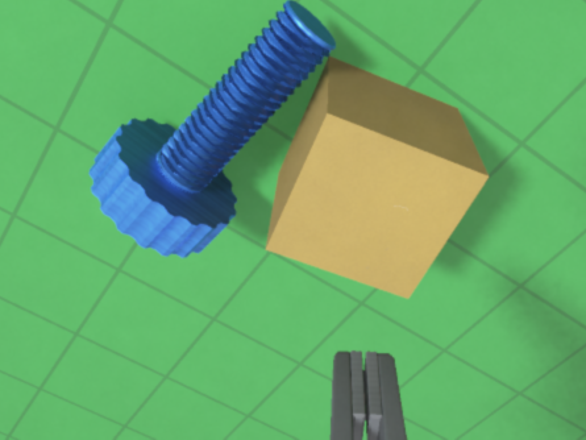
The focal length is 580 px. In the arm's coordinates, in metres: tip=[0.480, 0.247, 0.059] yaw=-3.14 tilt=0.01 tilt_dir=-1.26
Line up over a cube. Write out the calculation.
Cube: pixel (373, 181)
Spot straight below the gripper: (354, 199)
Error right in the picture ≈ 0.005 m
Error up in the picture ≈ 0.007 m
Picture right, in the arm's axes = (cos(yaw), sin(yaw)) = (cos(-3.14), sin(-3.14)) = (-1.000, -0.002)
Picture up, in the arm's axes = (-sin(yaw), cos(yaw)) = (0.002, -1.000)
Move = error right * picture right + error up * picture up = 0.005 * (-1.000, -0.002) + 0.007 * (0.002, -1.000) = (-0.005, -0.007) m
Target = tip + move = (0.480, 0.247) + (-0.005, -0.007) = (0.475, 0.240) m
Distance to move = sqrt((-0.005)^2 + (-0.007)^2) = 0.009 m
Lined up to begin with (within 0.02 m)? 0.009 < 0.02, so yes
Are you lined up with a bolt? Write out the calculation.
Bolt: pixel (181, 169)
Spot straight below the gripper: (354, 199)
Error right in the picture ≈ -0.054 m
Error up in the picture ≈ -0.002 m
Picture right, in the arm's axes = (cos(yaw), sin(yaw)) = (cos(-3.14), sin(-3.14)) = (-1.000, -0.002)
Picture up, in the arm's axes = (-sin(yaw), cos(yaw)) = (0.002, -1.000)
Move = error right * picture right + error up * picture up = -0.054 * (-1.000, -0.002) + (-0.002) * (0.002, -1.000) = (0.054, 0.002) m
Target = tip + move = (0.480, 0.247) + (0.054, 0.002) = (0.534, 0.249) m
Distance to move = sqrt(0.054^2 + 0.002^2) = 0.054 m
Lined up (within 0.02 m)? 0.054 >= 0.02, so no
